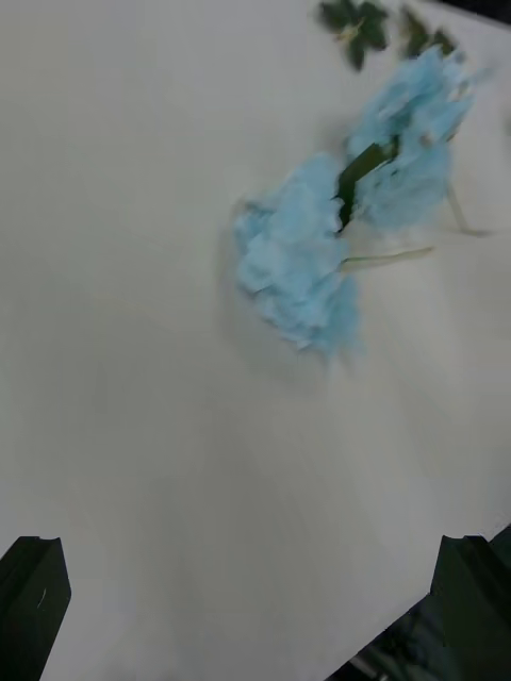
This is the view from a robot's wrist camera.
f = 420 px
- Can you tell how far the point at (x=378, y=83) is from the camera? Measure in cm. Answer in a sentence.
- The point at (x=378, y=83) is at a depth of 53.6 cm.
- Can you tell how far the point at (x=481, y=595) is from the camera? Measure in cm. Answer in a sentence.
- The point at (x=481, y=595) is at a depth of 8.7 cm.
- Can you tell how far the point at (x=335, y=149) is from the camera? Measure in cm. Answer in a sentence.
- The point at (x=335, y=149) is at a depth of 46.7 cm.
